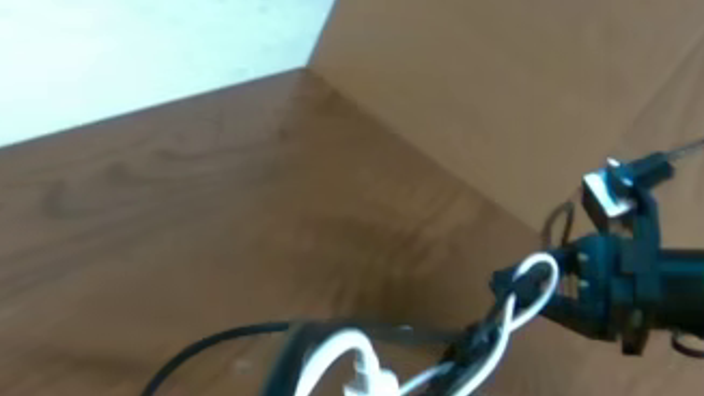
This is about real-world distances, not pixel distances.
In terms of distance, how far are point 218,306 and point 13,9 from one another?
0.294 m

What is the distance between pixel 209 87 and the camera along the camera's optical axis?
866mm

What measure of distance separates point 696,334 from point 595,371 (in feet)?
1.016

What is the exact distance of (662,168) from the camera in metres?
0.550

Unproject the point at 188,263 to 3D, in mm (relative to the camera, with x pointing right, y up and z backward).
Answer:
(-146, -58, -607)

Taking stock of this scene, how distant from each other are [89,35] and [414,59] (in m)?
0.482

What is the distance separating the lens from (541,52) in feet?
2.974

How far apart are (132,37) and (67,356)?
0.342 m

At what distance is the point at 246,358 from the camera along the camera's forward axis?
0.554 metres

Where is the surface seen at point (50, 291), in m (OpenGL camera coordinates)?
(-0.233, -0.072, -0.508)

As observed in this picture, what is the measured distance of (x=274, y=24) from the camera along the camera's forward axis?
902 mm

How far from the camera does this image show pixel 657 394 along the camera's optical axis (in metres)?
0.797

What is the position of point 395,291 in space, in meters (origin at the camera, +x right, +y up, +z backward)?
(0.040, -0.095, -0.723)

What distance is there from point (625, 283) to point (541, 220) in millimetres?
492

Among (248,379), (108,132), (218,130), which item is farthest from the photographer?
(218,130)

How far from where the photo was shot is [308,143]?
889 mm

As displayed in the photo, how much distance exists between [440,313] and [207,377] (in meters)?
0.290

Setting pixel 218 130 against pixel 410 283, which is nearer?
pixel 410 283

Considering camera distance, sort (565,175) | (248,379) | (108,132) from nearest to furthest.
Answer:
(248,379) < (108,132) < (565,175)

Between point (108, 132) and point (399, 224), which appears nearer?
point (108, 132)

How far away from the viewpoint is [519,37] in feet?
2.997

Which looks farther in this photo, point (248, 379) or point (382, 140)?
point (382, 140)

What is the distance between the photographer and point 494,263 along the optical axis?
860 millimetres
